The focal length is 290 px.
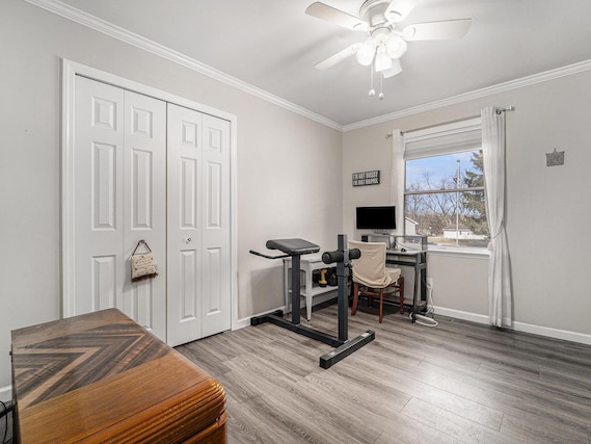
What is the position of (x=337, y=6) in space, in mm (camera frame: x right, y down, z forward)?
(304, -1564, 2088)

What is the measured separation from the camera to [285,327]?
3.16 metres

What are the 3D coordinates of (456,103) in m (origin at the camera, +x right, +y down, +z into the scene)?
(2.00, -1.47, 3.53)

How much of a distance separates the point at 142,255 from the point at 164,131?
1129 mm

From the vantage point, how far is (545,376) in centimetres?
218

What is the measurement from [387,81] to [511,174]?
67.5 inches

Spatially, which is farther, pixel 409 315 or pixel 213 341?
pixel 409 315

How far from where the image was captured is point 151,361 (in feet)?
2.01

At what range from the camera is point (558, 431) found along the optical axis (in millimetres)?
1628

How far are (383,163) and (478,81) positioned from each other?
1467 millimetres

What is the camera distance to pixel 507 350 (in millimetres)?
2618

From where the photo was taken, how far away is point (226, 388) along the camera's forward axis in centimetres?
208

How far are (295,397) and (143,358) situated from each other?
1.65 metres

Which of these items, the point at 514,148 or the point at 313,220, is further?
the point at 313,220

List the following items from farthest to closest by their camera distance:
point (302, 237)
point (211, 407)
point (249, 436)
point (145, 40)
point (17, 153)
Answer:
point (302, 237), point (145, 40), point (17, 153), point (249, 436), point (211, 407)

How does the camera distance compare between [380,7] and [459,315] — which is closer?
[380,7]

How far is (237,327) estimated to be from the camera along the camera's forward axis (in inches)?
125

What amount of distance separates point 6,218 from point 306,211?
117 inches

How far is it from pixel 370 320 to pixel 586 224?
2.37m

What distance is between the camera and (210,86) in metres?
3.00

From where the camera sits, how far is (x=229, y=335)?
3.02 m

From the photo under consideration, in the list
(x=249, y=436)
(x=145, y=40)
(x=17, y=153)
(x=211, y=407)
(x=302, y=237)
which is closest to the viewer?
(x=211, y=407)

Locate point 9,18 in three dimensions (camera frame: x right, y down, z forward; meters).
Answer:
(-1.89, -1.35, 1.97)
